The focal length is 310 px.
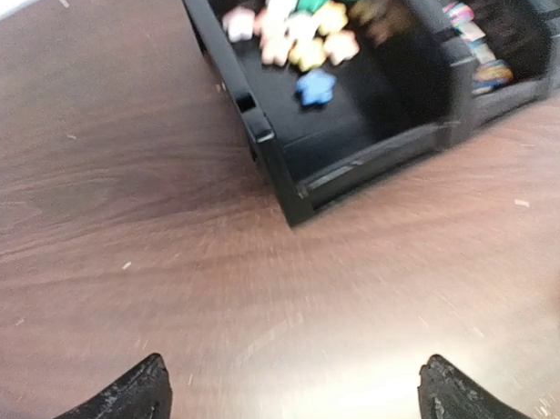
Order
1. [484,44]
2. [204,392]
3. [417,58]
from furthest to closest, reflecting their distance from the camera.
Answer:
1. [484,44]
2. [204,392]
3. [417,58]

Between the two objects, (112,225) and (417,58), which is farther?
(112,225)

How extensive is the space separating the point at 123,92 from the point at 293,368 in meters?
0.236

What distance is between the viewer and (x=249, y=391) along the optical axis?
0.617ft

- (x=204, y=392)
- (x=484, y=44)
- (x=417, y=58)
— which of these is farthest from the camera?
(x=484, y=44)

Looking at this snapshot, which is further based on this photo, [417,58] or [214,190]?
[214,190]

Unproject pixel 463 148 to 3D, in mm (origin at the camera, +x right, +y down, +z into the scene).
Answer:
(141, -48, 204)

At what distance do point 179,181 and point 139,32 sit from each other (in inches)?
5.37

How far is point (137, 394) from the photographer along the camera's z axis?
0.222ft

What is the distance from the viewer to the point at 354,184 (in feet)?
0.542

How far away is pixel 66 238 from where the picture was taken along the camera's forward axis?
193 mm

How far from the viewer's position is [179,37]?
0.206 metres

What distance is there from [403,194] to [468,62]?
101 mm

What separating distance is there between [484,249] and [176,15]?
1.012 feet

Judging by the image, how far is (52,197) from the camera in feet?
0.640

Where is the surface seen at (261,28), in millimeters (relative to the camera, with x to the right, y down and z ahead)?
(-14, -130, 195)

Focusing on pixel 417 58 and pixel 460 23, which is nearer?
pixel 417 58

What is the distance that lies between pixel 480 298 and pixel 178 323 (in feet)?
0.738

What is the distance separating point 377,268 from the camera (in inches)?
7.72

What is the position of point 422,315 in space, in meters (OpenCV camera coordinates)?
(0.102, 0.076, 0.194)

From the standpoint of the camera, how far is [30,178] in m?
0.196

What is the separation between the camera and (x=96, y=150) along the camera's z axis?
19.8cm

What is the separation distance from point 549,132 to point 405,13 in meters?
0.202
